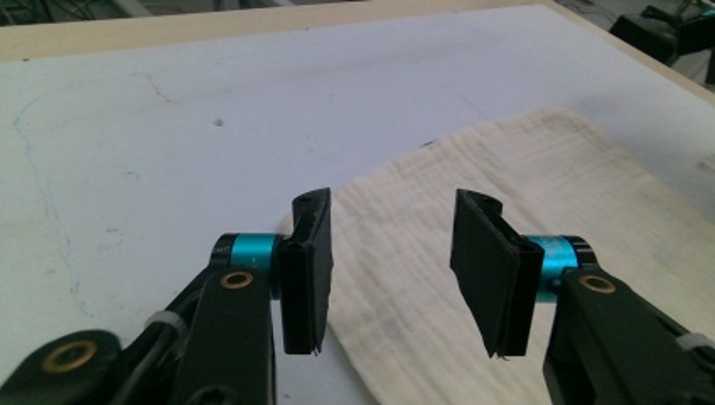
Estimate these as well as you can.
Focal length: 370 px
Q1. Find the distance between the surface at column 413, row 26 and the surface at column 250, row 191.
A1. 29.8 cm

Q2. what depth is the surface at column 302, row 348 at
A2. 7.8 cm

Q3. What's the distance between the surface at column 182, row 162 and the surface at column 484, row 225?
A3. 17.0 cm

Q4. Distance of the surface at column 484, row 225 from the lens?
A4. 8.6 cm

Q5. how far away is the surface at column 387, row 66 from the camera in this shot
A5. 32.0 cm

